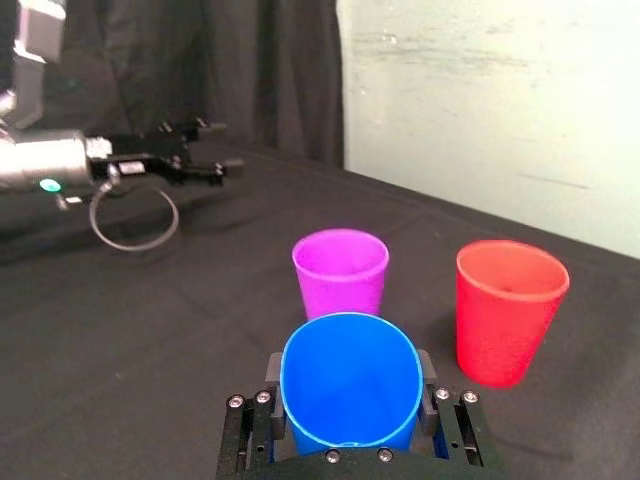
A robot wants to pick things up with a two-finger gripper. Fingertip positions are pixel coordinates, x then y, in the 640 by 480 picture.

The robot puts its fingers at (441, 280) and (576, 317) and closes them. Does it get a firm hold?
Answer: Yes

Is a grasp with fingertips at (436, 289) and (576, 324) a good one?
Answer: Yes

